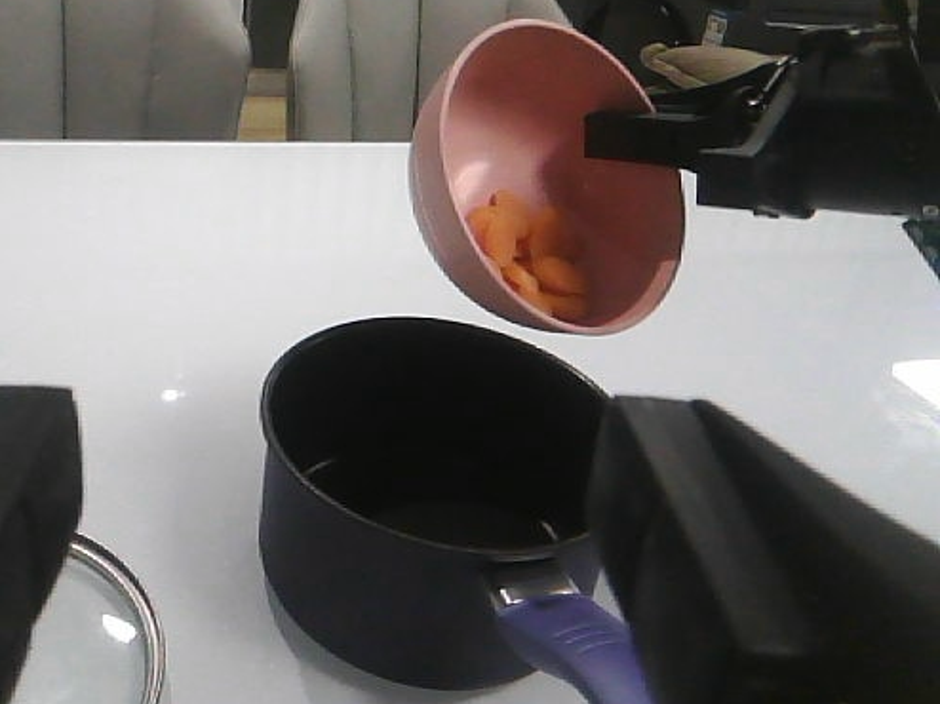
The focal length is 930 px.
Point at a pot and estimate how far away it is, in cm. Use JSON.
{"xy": [427, 547], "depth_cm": 34.9}
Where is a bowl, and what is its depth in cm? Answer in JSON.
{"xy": [503, 117], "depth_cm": 42.6}
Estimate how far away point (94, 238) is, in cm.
73.3
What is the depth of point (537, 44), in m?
0.41
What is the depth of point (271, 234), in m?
0.77
